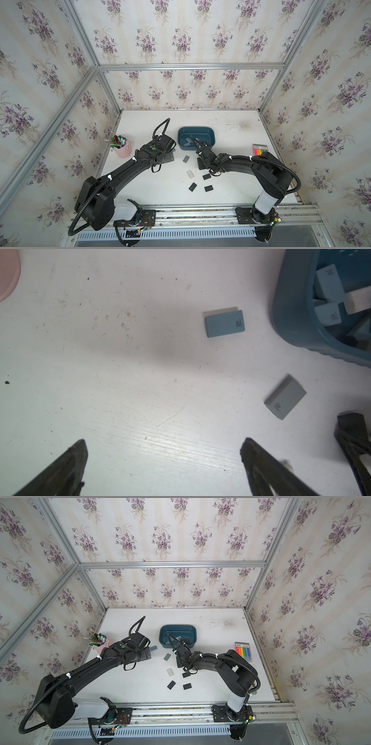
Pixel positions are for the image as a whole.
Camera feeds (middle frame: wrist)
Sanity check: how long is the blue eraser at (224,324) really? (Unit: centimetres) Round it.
5
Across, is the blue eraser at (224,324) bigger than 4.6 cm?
no
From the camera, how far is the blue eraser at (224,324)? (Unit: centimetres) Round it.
19
